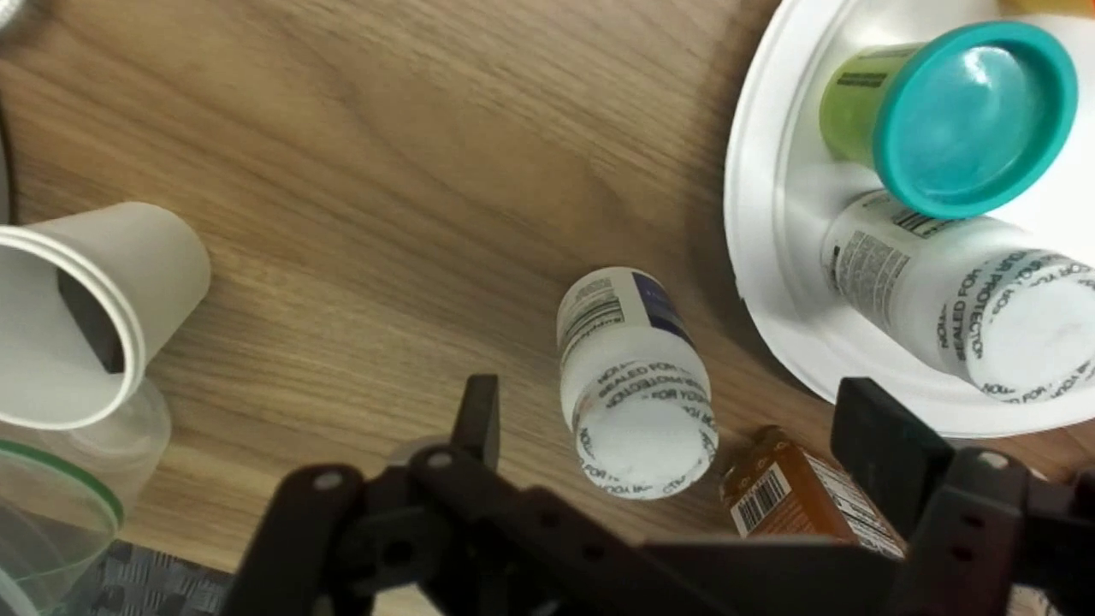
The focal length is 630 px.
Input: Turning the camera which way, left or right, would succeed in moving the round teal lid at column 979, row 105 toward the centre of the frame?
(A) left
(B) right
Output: (B)
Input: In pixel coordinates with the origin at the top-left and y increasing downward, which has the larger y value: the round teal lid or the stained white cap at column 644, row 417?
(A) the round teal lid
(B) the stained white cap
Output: (B)
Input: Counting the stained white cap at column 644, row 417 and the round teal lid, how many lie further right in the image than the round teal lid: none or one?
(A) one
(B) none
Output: (B)
